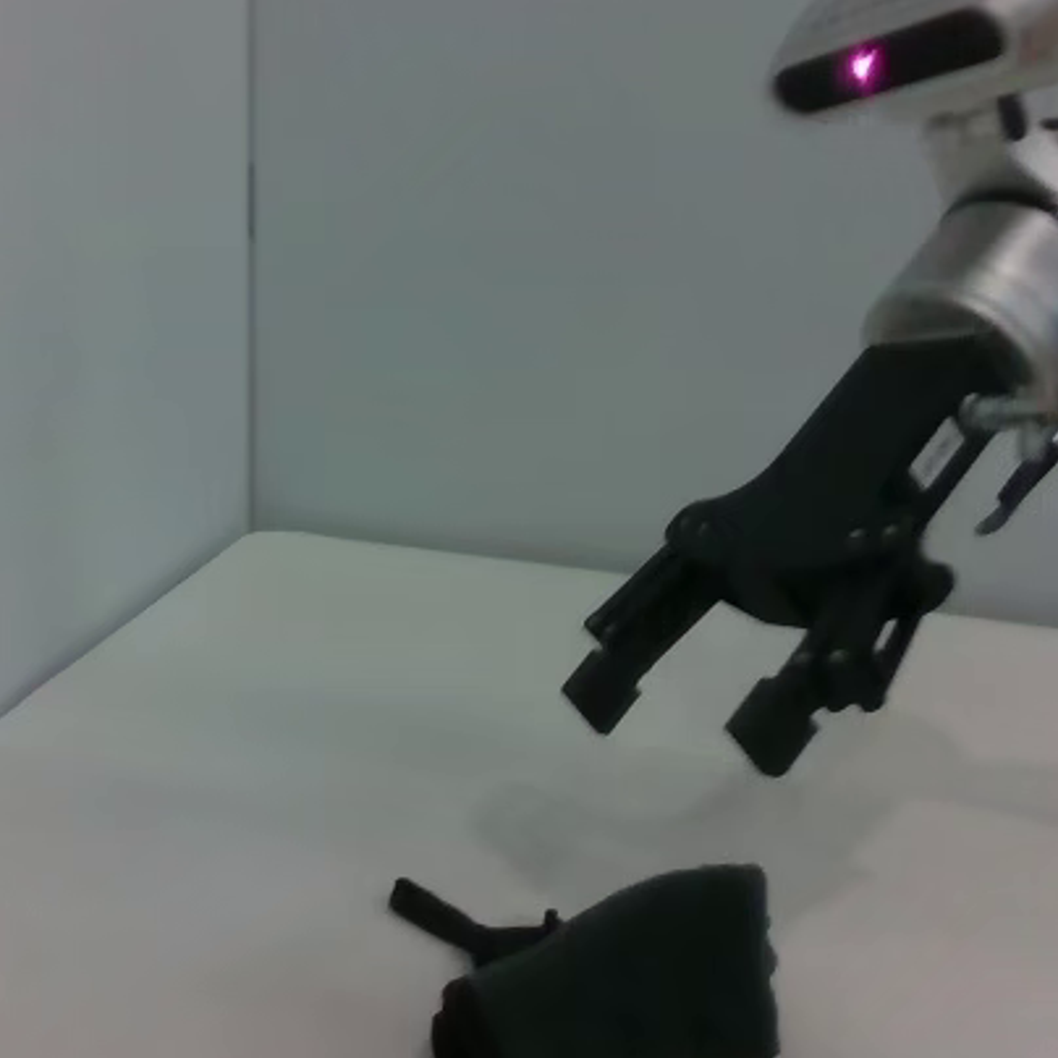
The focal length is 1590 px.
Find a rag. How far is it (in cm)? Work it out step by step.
Location: (619, 1020)
Opposite edges: (440, 1002), (770, 985)
Apparent size = √((770 - 440)² + (1002 - 985)²) = 330 px
Real size ≈ 10.6 cm
Distance = focal length · real size / apparent size = 1590 · 10.6 / 330 = 51.1 cm
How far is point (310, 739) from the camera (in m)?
0.72
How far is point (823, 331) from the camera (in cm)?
87.2
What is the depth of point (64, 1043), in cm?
50.9
